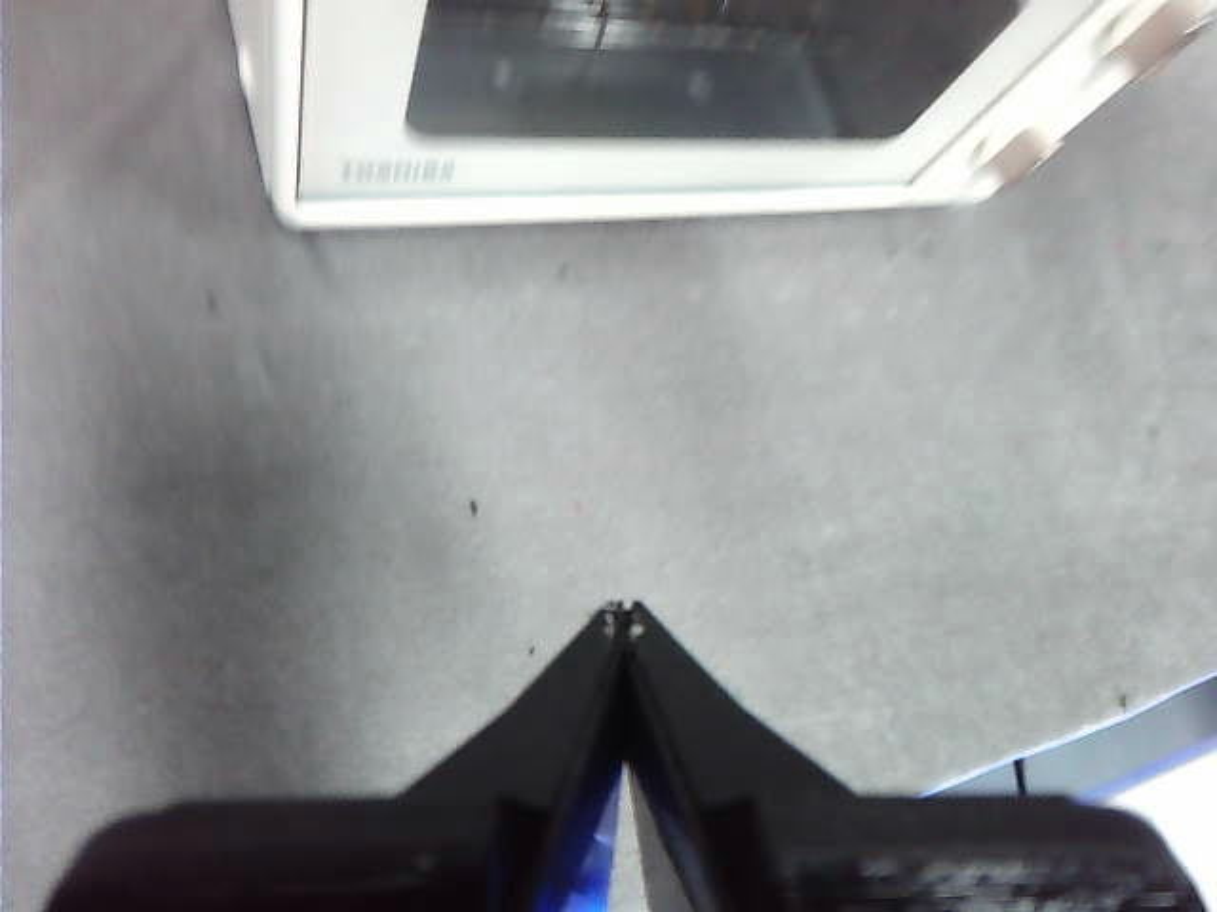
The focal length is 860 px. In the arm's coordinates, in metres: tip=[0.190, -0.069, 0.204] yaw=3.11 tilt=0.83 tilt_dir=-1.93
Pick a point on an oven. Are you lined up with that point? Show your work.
Oven: pixel (647, 170)
Spot straight below the gripper: (433, 765)
Error right in the picture ≈ 0.060 m
Error up in the picture ≈ 0.228 m
Picture right, in the arm's axes = (cos(yaw), sin(yaw)) = (cos(3.11), sin(3.11)) = (-1.000, 0.032)
Picture up, in the arm's axes = (-sin(yaw), cos(yaw)) = (-0.032, -1.000)
Move = error right * picture right + error up * picture up = 0.060 * (-1.000, 0.032) + 0.228 * (-0.032, -1.000) = (-0.067, -0.226) m
Target = tip + move = (0.190, -0.069) + (-0.067, -0.226) = (0.123, -0.295) m
Distance to move = sqrt((-0.067)^2 + (-0.226)^2) = 0.236 m
Lined up (within 0.02 m)? 0.236 >= 0.02, so no
